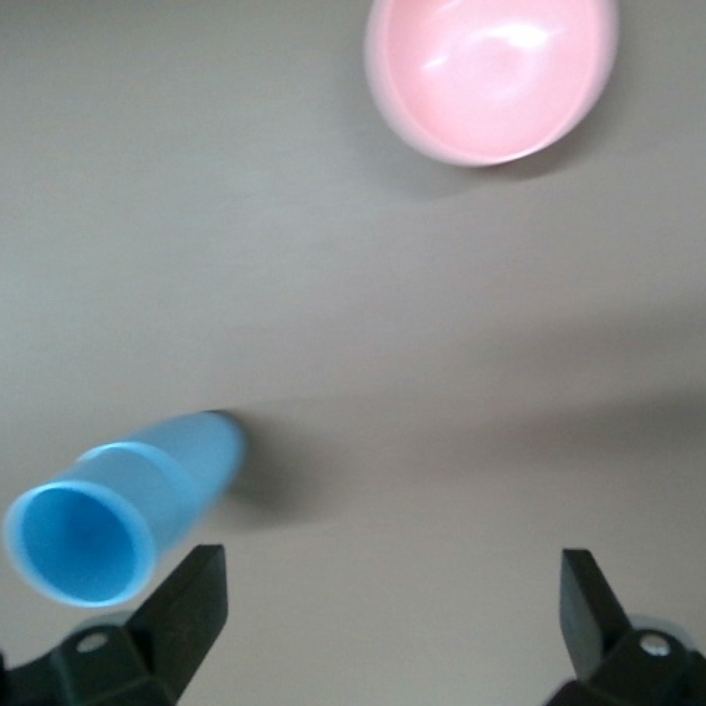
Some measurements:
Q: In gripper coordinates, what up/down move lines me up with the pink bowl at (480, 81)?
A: It's 21.4 centimeters up in the gripper's frame.
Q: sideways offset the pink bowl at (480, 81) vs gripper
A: Maybe 4.2 centimeters to the right.
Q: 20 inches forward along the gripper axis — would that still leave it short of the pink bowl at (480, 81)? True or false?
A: False
